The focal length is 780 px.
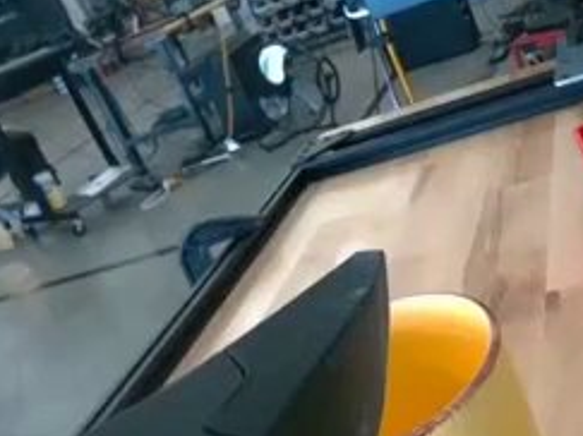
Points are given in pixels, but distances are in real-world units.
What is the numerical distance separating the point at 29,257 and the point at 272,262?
119.78 inches

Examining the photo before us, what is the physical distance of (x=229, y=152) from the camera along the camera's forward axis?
338.9 cm

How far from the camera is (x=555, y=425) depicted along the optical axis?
295 millimetres

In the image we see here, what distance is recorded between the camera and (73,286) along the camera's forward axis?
2894 mm

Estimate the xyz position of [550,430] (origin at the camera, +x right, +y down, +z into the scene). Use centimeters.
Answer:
(10.0, 8.3, 29.5)

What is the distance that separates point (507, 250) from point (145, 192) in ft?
10.224

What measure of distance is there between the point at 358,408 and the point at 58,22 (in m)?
4.088

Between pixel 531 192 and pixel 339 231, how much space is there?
0.135 meters

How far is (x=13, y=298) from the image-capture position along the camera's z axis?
308.3 centimetres

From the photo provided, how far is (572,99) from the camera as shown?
55.8cm

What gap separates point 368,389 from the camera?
0.091m

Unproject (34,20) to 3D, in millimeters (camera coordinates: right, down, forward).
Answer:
(-1171, -936, 3887)

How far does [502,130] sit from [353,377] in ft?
1.579

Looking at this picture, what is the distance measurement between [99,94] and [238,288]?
3.289 metres

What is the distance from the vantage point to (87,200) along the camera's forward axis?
3685 mm

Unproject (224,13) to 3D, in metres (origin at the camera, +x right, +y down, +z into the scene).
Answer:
(-0.276, -0.883, 3.406)

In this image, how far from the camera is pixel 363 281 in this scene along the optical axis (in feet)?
0.316

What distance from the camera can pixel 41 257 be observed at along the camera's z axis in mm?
3347
